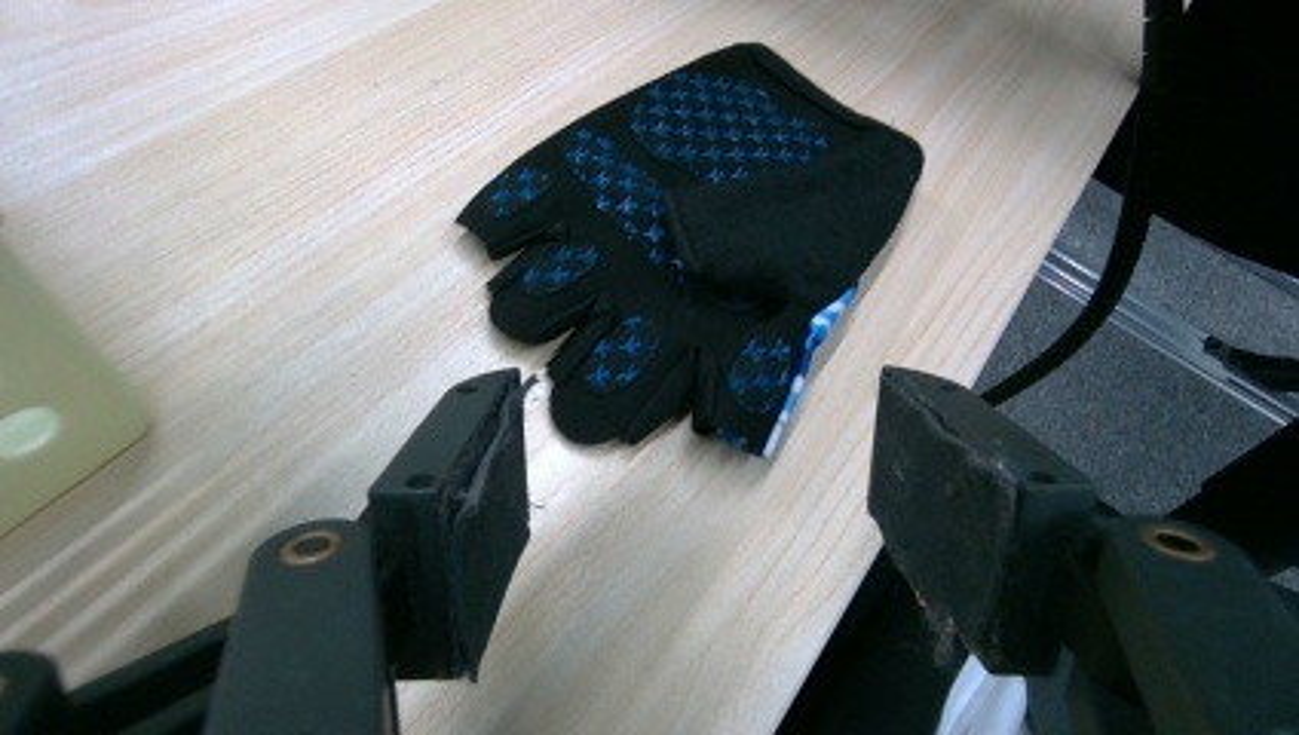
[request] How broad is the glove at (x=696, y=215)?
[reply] About 84 millimeters.
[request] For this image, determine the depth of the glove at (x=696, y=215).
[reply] About 157 millimeters.
